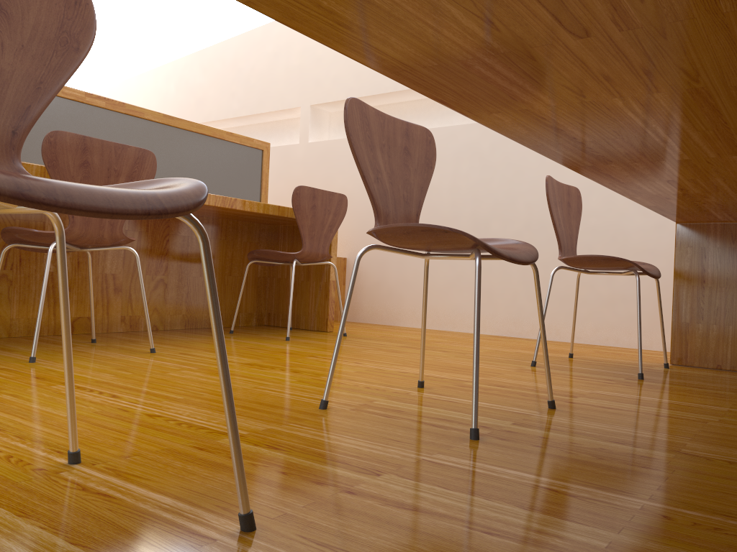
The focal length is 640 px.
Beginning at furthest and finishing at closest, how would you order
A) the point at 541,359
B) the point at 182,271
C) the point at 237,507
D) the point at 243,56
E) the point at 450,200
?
1. the point at 243,56
2. the point at 450,200
3. the point at 182,271
4. the point at 541,359
5. the point at 237,507

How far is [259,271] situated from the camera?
3.49 m

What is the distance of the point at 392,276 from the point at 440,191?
61cm

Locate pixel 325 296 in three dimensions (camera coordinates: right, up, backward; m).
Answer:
(-0.22, -0.11, -3.29)

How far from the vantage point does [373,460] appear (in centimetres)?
101

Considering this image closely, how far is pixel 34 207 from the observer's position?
0.52 m

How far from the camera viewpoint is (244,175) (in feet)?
11.3

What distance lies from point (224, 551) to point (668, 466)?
0.75 metres

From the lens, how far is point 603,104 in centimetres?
94

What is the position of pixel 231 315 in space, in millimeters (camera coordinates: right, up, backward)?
(-717, -209, -3339)

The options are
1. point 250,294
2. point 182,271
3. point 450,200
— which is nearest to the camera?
point 182,271

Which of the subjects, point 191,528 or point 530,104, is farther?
point 530,104

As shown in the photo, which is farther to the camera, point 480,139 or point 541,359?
point 480,139

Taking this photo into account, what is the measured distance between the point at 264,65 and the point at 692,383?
12.2ft

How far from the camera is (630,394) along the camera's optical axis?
5.72ft

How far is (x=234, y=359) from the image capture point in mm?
2113

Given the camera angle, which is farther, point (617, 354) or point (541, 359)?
point (617, 354)

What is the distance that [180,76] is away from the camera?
5.25 m

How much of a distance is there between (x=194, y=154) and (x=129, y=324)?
2.97 ft

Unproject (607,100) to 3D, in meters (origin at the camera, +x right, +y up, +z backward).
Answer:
(0.35, 0.25, -0.92)

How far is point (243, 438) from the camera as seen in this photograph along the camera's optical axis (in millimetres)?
1101

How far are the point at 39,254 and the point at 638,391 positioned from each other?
7.28 feet

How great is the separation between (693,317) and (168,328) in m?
2.27
